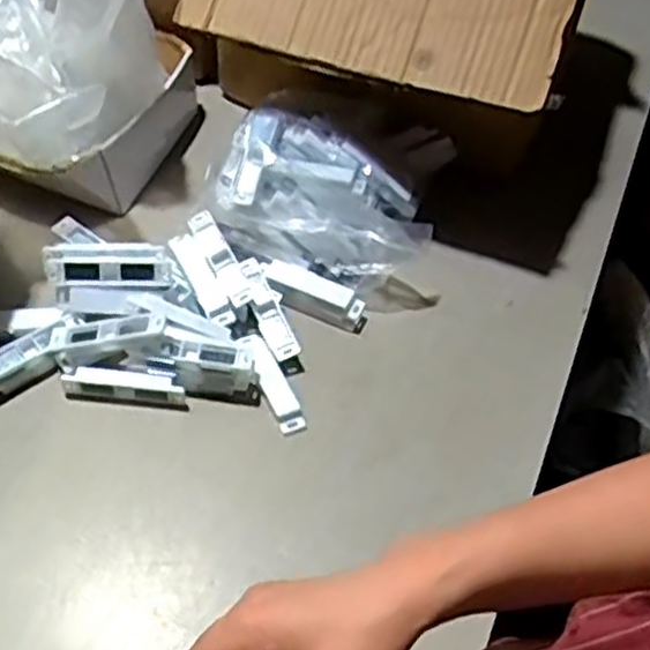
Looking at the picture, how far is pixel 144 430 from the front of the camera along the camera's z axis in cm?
61.5

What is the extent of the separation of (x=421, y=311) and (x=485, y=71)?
0.609ft

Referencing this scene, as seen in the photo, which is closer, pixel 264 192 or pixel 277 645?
pixel 277 645

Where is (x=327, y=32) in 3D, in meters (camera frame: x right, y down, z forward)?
(-0.001, -0.214, 0.652)

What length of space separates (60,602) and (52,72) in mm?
432

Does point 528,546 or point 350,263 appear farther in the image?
point 350,263

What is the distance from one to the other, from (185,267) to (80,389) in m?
0.132

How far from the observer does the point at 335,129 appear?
2.304 ft

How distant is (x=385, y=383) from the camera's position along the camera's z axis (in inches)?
26.38

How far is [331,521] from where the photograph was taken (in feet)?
1.977

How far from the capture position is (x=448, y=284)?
710 millimetres

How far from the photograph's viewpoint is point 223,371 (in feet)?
2.016

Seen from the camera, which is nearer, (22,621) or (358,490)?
(22,621)

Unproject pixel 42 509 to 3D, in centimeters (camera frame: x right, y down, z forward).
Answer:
(-20.2, 13.2, 57.1)

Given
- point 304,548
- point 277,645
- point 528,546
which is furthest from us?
point 304,548

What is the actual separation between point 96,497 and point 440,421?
0.273m

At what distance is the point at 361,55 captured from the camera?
0.654 meters

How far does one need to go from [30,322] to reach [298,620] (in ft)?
1.232

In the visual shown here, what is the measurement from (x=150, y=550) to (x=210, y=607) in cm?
5.9

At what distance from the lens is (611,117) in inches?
35.26

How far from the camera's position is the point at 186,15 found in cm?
66.9

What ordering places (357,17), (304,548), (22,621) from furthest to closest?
(357,17)
(304,548)
(22,621)

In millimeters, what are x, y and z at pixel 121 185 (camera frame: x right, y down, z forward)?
(-177, -119, 727)
